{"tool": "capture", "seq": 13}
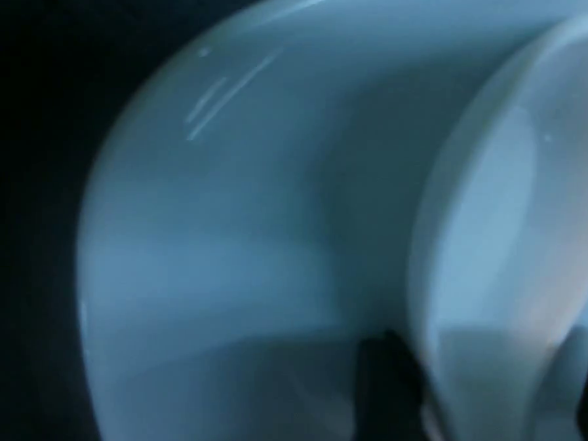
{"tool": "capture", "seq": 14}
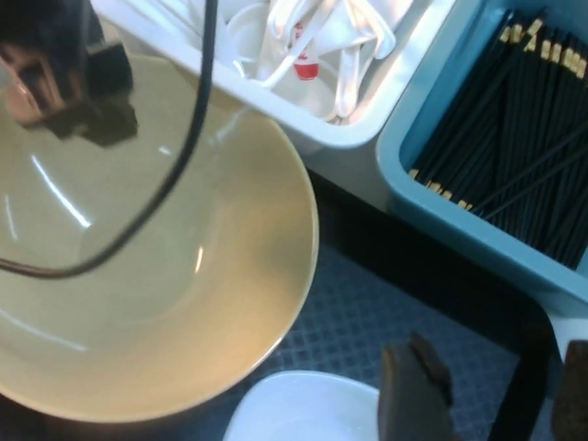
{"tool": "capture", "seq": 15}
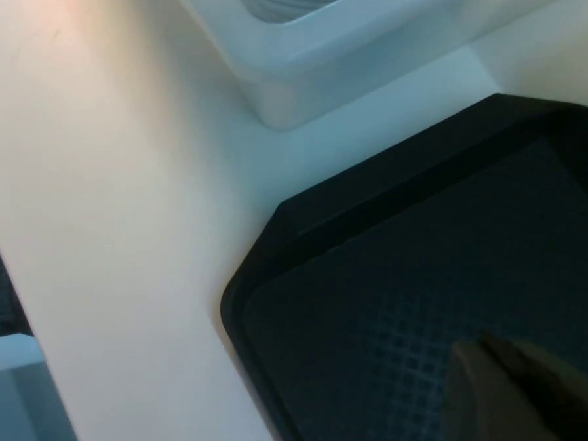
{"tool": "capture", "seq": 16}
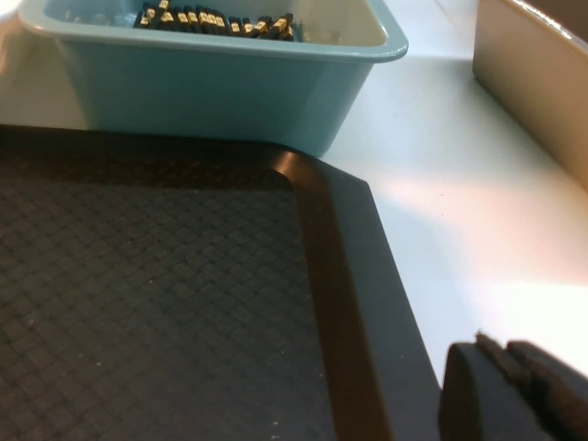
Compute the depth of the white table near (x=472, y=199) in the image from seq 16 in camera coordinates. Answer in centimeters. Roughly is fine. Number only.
41

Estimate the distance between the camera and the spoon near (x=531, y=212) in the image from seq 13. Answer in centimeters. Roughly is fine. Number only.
13

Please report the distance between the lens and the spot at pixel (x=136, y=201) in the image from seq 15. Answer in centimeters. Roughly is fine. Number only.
42

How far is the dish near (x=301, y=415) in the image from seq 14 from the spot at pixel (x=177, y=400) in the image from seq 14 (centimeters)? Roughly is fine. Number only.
10

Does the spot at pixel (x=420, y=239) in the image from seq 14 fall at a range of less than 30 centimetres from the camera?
no

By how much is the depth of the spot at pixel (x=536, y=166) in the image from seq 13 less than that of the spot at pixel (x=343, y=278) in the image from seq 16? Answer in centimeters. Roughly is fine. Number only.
16

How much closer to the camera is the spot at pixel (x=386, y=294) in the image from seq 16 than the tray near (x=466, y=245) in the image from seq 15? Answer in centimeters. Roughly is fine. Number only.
12

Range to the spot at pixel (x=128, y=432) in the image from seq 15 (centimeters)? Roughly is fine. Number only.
37

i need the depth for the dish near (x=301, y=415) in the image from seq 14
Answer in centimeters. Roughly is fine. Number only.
38

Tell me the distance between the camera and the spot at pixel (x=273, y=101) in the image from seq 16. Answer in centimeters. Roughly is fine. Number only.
38

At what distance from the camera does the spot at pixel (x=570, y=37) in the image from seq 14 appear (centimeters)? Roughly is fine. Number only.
54

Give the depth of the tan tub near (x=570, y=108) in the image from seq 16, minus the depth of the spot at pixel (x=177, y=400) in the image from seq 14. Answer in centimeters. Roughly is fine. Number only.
12

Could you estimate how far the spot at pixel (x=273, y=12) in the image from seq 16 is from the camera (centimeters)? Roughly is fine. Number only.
60

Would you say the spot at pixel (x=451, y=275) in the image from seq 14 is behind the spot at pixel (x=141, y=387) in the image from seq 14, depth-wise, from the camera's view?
yes

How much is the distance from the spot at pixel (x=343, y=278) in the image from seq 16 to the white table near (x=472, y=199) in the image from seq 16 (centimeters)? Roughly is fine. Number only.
16

